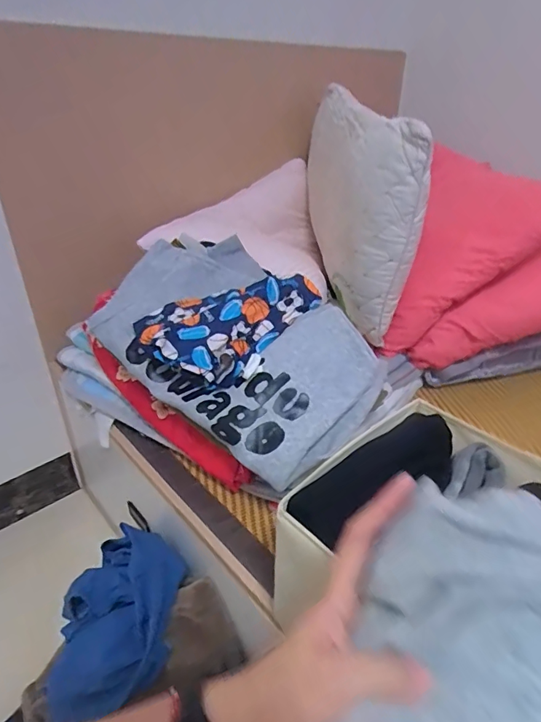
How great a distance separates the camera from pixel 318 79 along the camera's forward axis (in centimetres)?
105.6

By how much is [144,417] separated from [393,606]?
0.598m

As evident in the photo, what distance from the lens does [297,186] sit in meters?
1.166

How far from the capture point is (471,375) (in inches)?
35.72

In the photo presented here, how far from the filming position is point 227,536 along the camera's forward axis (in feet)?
2.003

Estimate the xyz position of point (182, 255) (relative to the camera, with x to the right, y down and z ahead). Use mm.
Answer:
(-140, -167, 732)

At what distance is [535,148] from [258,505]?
1100 mm

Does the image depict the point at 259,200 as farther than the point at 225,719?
Yes

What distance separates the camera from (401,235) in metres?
0.667

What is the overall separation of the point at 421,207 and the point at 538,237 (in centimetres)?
24.0

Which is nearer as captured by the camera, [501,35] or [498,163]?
[501,35]

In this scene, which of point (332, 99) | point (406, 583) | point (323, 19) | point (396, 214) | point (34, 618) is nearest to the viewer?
point (406, 583)

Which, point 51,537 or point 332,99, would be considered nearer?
point 332,99

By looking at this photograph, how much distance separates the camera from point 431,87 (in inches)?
44.08

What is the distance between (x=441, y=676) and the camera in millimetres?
226

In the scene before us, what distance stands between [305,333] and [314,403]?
0.101 m

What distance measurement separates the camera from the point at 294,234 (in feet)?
3.821

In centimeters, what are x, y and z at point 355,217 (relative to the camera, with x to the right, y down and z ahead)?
(13.1, -22.3, 71.6)

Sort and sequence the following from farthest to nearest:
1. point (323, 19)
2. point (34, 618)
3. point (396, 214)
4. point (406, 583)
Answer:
1. point (34, 618)
2. point (323, 19)
3. point (396, 214)
4. point (406, 583)

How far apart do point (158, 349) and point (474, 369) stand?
0.617 m

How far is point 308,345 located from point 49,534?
0.961m

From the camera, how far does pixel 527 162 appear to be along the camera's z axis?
45.69 inches

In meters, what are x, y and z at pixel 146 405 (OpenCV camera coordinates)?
(-0.205, 0.074, 0.765)
